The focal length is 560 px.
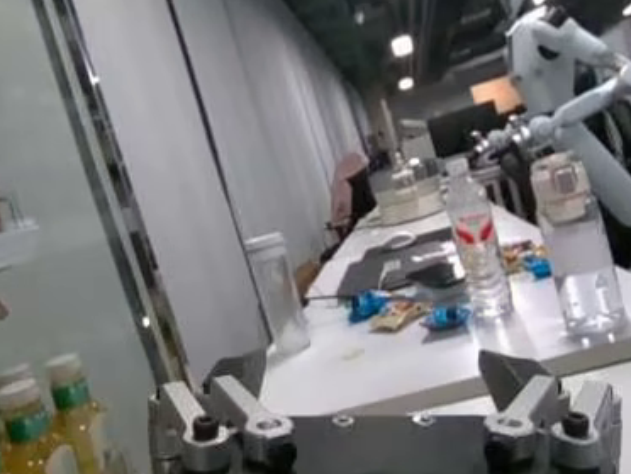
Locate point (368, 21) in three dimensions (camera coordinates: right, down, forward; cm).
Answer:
(67.9, -271.4, 698.6)

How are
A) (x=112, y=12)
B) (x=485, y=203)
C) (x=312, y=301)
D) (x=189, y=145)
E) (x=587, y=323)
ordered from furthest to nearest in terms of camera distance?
1. (x=189, y=145)
2. (x=112, y=12)
3. (x=312, y=301)
4. (x=485, y=203)
5. (x=587, y=323)

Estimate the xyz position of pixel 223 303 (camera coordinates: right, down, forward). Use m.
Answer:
(-0.434, 0.311, 2.670)

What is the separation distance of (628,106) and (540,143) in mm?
2179

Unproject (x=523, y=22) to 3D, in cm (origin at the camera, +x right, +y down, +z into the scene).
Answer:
(74.8, -76.7, 196.3)

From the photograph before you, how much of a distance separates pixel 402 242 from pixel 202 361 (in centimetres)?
111.8

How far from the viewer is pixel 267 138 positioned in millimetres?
4162

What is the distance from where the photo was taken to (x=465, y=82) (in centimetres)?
651.1

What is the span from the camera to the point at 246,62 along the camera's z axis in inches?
165.60

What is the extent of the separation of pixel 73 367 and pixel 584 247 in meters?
0.621

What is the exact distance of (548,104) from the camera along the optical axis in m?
2.046

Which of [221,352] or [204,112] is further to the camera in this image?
[204,112]

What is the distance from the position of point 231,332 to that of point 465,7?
5.591 meters

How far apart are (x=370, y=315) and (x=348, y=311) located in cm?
10.6

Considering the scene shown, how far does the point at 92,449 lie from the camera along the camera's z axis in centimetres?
68.0

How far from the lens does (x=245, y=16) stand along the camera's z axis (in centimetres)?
453.7

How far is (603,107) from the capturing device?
182.3 centimetres

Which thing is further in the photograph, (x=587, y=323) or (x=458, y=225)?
(x=458, y=225)

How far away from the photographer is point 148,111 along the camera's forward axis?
2.456 metres

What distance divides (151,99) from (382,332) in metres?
1.999

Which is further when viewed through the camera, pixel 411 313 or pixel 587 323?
pixel 411 313

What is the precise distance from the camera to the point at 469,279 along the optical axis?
2.608 feet

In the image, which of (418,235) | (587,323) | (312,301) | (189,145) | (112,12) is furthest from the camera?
(189,145)
